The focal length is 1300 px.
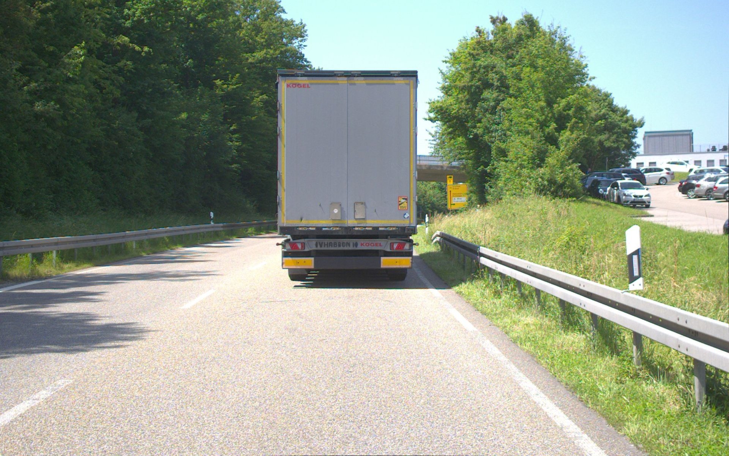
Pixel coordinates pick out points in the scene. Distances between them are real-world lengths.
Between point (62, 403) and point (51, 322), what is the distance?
720 cm

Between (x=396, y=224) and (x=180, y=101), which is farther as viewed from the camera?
(x=180, y=101)

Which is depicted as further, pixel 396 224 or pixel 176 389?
pixel 396 224

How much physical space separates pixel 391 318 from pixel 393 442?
9175 mm

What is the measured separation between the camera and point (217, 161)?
79986mm

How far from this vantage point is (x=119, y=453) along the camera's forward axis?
7.97 meters

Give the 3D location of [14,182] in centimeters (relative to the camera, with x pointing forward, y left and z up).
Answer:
(4296, 1146, 136)

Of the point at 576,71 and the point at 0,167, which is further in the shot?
the point at 576,71

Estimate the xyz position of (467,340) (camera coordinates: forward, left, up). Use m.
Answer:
(14.68, -1.19, -1.31)

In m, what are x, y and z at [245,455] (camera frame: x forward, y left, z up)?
(7.94, 0.71, -1.41)

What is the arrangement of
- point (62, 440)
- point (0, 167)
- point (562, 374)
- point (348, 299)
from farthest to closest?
point (0, 167), point (348, 299), point (562, 374), point (62, 440)

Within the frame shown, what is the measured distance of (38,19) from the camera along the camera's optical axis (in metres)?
47.0

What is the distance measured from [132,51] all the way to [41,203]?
22.3 meters

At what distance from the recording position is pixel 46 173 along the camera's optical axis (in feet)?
155

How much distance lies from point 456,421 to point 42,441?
289cm

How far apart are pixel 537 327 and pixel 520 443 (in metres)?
7.28

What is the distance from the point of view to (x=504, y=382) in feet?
36.7

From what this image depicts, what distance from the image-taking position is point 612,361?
12236 mm

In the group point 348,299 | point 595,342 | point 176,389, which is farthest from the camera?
point 348,299

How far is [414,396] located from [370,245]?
1259cm

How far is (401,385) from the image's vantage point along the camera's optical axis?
1103cm

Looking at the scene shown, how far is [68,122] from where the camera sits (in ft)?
163

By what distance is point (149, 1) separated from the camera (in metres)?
62.3
